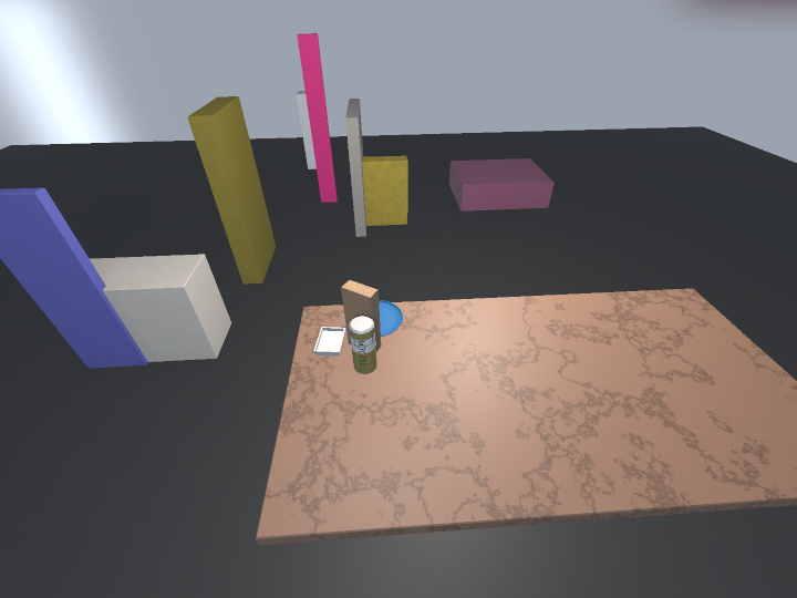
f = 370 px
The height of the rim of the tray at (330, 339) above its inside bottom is 1.0 cm.
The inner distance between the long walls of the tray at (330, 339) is 5.5 cm.
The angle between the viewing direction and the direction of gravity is 51 degrees.
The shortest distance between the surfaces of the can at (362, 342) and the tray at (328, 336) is 4.4 cm.
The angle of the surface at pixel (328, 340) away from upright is 90 degrees.
